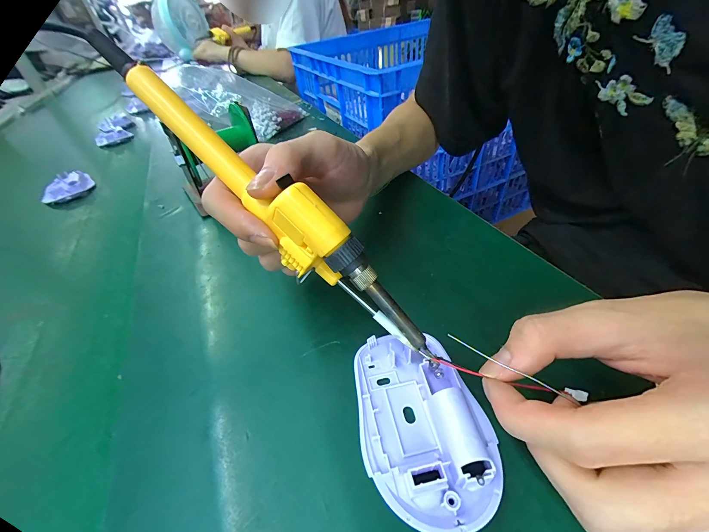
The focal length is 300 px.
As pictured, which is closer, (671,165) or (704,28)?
(704,28)

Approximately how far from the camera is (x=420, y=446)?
0.15 m

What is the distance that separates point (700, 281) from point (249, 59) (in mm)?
995

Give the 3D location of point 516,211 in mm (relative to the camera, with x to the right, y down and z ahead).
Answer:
(428, -143, 802)

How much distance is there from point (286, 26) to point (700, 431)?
99.5 centimetres

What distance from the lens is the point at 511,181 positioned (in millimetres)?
721

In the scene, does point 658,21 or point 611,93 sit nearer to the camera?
point 658,21

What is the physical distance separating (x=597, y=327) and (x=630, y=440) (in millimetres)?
50

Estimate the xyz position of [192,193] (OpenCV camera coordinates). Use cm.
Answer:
(-18.1, -8.0, 34.0)

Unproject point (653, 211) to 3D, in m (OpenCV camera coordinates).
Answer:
(0.227, -0.041, 0.231)

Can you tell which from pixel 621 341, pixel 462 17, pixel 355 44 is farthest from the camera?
pixel 355 44

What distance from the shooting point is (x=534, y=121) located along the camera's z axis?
28.1 centimetres

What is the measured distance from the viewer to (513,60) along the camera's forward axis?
0.25 meters

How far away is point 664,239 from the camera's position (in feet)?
0.75

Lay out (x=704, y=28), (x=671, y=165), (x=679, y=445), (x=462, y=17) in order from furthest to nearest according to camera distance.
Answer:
1. (x=462, y=17)
2. (x=671, y=165)
3. (x=704, y=28)
4. (x=679, y=445)

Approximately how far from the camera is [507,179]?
704mm

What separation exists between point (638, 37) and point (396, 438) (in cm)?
26.6

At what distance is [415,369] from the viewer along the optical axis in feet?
0.58

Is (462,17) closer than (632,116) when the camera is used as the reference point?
No

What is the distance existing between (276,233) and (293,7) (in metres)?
0.89

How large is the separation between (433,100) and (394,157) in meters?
0.10

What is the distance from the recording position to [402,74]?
0.46 metres

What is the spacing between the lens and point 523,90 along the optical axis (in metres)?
0.27
